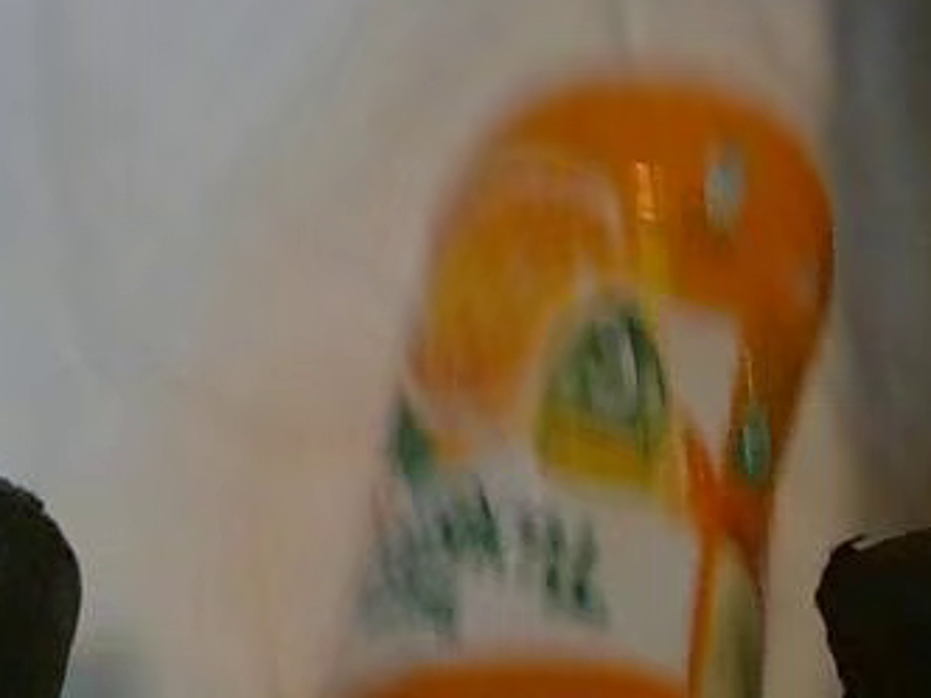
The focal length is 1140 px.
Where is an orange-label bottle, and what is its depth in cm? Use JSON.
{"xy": [551, 657], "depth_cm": 12.5}
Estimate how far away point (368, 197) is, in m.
0.20
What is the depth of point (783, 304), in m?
0.15
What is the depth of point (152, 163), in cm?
19.8
